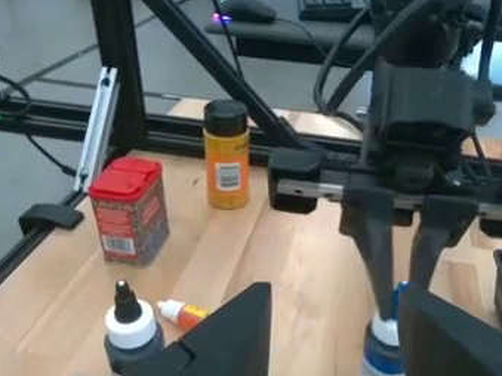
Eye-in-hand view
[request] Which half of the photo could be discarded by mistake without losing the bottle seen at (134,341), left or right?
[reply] right
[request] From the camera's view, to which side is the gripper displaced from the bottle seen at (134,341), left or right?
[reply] right
